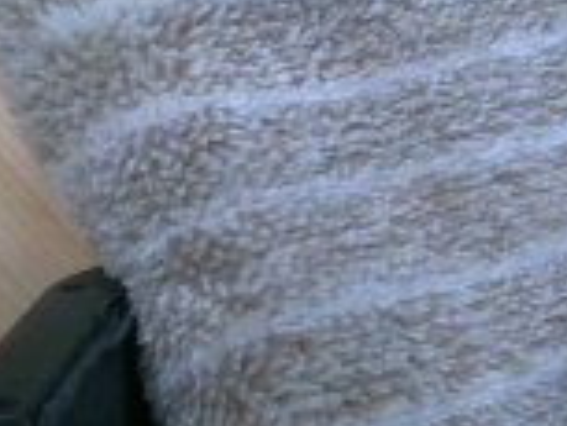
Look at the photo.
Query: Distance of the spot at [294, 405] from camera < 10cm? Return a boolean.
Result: True
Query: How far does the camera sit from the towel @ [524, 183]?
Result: About 9.5cm.
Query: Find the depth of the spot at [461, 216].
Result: About 9.2cm.
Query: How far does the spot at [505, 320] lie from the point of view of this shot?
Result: About 8.9cm.
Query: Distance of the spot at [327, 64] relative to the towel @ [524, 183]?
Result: About 2.8cm.
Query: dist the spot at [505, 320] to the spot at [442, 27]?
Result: About 3.6cm.
